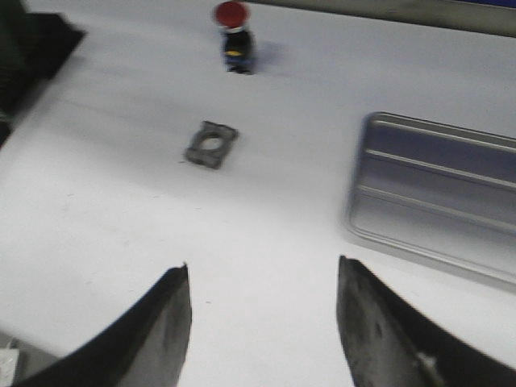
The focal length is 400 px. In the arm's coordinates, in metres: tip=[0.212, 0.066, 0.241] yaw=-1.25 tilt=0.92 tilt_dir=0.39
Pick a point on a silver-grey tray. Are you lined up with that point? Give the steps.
Silver-grey tray: at (434, 193)
Where the gripper would land, going straight down: (296, 382)
Offset right in the picture ≈ 0.142 m
Offset up in the picture ≈ 0.157 m
Picture right, in the arm's axes = (cos(yaw), sin(yaw)) = (cos(-1.25), sin(-1.25)) = (0.315, -0.949)
Picture up, in the arm's axes = (-sin(yaw), cos(yaw)) = (0.949, 0.315)
Move = offset right × picture right + offset up × picture up = 0.142 × (0.315, -0.949) + 0.157 × (0.949, 0.315) = (0.194, -0.085) m
Goal = tip + move = (0.212, 0.066) + (0.194, -0.085) = (0.406, -0.019) m
Length of the move = √(0.194² + (-0.085)²) = 0.212 m
Lined up (within 0.02 m)? 0.212 ≥ 0.02, so no
